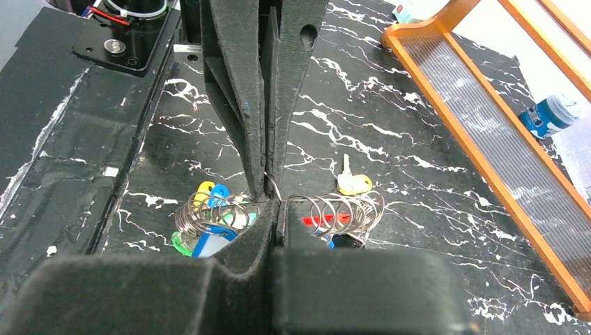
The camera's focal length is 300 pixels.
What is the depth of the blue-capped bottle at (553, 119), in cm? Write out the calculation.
Physical size ≈ 6.6 cm
Edge pixels: (542, 100), (560, 131)
Apparent size = sqrt((560 - 542)^2 + (131 - 100)^2) = 36 px
Distance from the camera = focal length * physical size / apparent size = 300 * 6.6 / 36 = 55.0 cm
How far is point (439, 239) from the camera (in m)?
0.367
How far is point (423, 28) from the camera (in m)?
0.533
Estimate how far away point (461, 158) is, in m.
0.460
